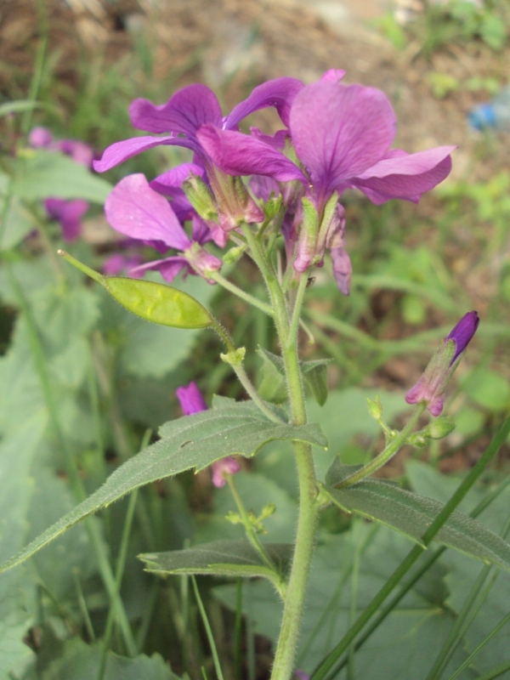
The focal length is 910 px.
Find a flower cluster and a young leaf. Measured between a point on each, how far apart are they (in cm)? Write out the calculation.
Flower cluster: at (274, 169), depth ≈ 11.3 cm
Young leaf: at (222, 559), depth ≈ 12.6 cm
Difference across the image ≈ 5.2 cm
Depth difference = 12.6 − 11.3 = 1.3 cm
Total distance = √(difference across the image² + depth difference²) = √(5.2² + 1.3²) = 5.4 cm
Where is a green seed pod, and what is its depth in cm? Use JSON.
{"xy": [150, 299], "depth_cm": 10.9}
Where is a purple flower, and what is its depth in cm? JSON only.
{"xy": [332, 155], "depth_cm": 11.1}
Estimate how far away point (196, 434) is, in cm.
11.4
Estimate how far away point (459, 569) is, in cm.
15.9
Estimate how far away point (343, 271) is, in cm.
13.1
